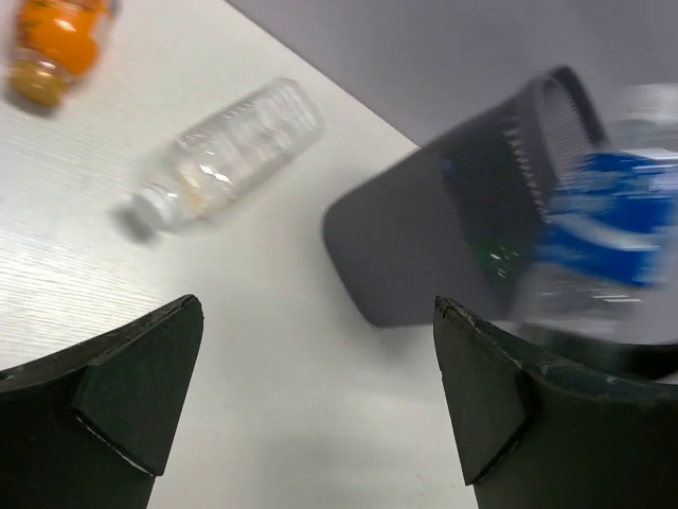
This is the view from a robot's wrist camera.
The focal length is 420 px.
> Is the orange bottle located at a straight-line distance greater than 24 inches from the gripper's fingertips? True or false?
false
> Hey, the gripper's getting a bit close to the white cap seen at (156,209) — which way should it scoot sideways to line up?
left
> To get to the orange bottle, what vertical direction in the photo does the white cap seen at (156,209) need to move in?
up
